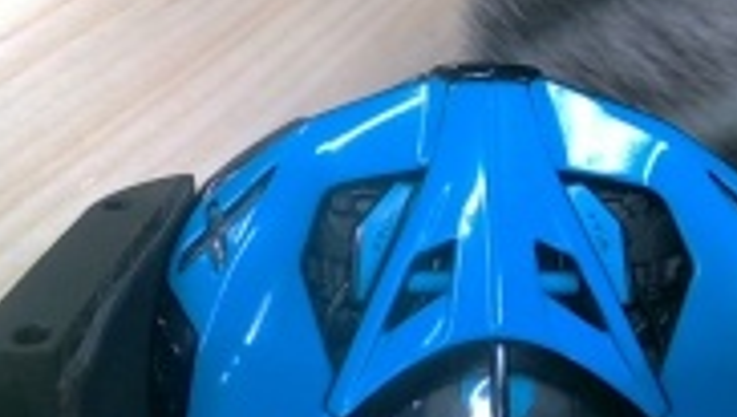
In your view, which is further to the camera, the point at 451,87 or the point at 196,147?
the point at 196,147

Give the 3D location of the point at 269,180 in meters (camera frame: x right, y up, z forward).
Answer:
(-0.009, 0.003, 0.081)

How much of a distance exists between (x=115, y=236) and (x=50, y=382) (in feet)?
0.065

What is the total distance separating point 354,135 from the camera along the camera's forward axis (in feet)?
0.273

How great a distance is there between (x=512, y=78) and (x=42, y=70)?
0.155m

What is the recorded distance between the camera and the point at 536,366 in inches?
2.80

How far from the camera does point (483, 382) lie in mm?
71

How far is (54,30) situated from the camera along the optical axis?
0.215m

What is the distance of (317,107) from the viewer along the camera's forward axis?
0.699 ft

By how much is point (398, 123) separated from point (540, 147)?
1.4cm

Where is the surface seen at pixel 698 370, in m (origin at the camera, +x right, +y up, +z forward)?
(0.027, -0.013, 0.072)

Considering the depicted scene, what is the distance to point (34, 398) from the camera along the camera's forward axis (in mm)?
65

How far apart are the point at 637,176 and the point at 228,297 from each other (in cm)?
3.8

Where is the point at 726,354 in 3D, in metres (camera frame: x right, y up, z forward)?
(0.030, -0.012, 0.072)

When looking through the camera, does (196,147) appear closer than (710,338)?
No

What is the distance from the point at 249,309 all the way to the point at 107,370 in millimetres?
12

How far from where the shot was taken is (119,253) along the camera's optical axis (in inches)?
3.08

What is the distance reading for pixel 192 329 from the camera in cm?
7.6

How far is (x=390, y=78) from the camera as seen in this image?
220 mm

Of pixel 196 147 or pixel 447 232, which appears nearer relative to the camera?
pixel 447 232

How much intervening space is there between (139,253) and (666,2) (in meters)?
0.112
